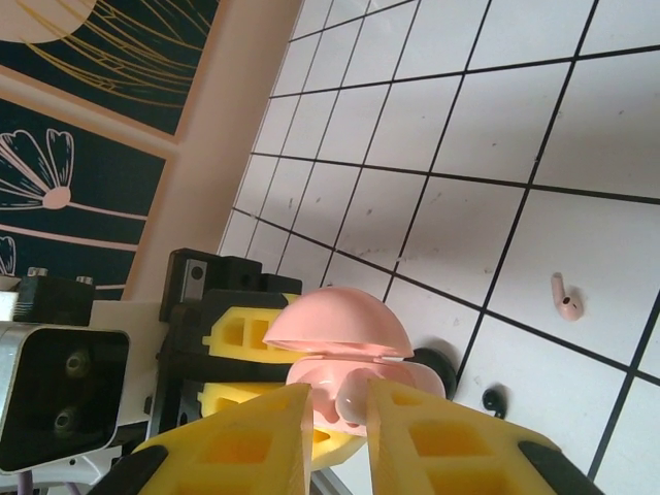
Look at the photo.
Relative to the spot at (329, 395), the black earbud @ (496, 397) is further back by 163 mm.
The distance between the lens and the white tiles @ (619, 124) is 268 mm.
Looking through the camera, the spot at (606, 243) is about 256 mm away.
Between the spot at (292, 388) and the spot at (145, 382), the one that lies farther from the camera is the spot at (145, 382).
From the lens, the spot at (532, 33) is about 333 mm away.
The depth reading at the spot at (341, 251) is 456 mm.
